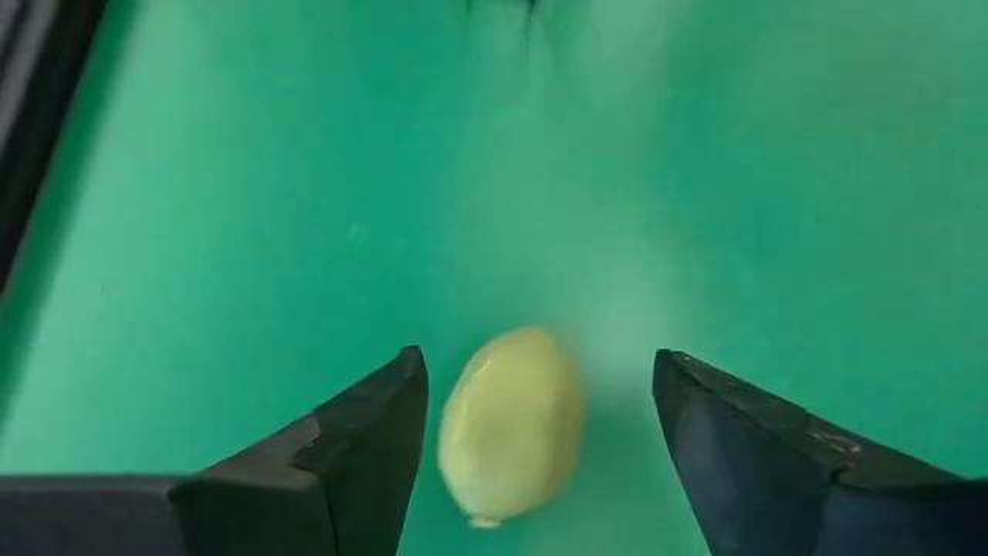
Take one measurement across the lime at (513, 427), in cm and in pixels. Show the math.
True size ≈ 4.3 cm
Edge pixels: (442, 418), (581, 436)
Size in pixels = √((581 − 442)² + (436 − 418)²) = 140 px
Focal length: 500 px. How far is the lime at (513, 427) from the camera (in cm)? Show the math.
Distance from the camera = focal length × true size / size in pixels = 500 × 4.3 / 140 = 15.4 cm
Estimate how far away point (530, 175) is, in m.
0.20
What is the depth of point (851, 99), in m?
0.21
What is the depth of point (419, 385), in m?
0.09
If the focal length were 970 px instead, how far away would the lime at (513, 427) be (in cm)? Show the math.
Distance from the camera = focal length × true size / size in pixels = 970 × 4.3 / 140 = 29.8 cm
